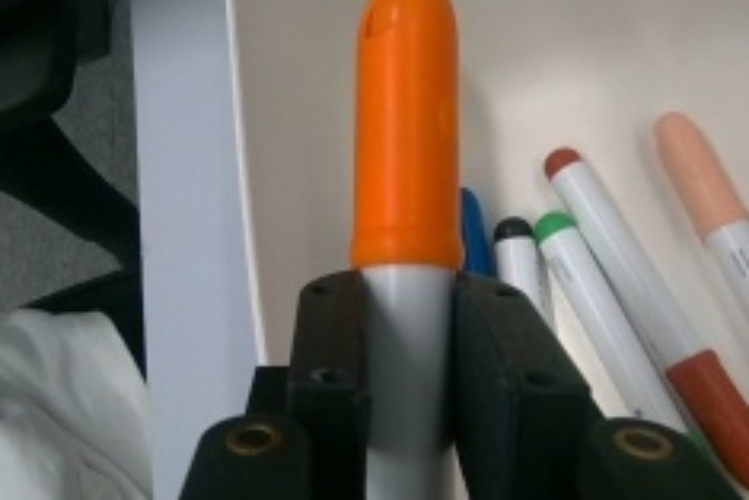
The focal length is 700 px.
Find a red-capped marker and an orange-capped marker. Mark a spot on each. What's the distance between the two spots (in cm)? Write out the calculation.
Red-capped marker: at (648, 313), depth: about 23.5 cm
Orange-capped marker: at (403, 135), depth: about 10.5 cm
Offset across the image: about 10.2 cm
Depth offset = 23.5 - 10.5 = 13.0 cm
Total distance = sqrt(offset across the image^2 + depth offset^2) = sqrt(10.2^2 + 13.0^2) = 16.5 cm
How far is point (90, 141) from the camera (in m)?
1.265
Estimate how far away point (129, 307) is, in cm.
47.4
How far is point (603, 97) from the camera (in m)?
0.265
